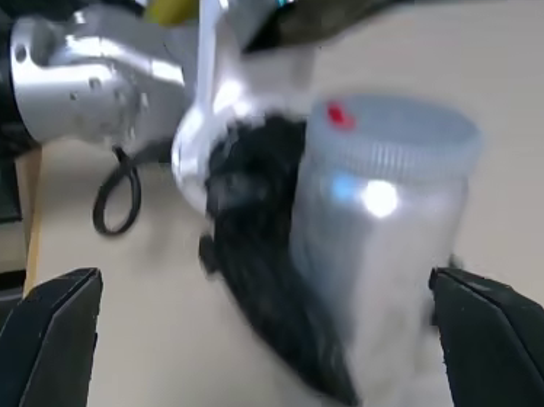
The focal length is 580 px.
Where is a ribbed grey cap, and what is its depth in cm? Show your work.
Pixel: (410, 150)
Opposite edges: (307, 125), (478, 151)
Apparent size = sqrt((478 - 307)**2 + (151 - 125)**2) = 173 px
Real size ~ 4.7 cm
Distance = focal length * real size / apparent size = 580 * 4.7 / 173 = 15.8 cm
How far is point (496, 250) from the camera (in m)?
0.37
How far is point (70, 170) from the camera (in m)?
0.46
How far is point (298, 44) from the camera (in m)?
0.21
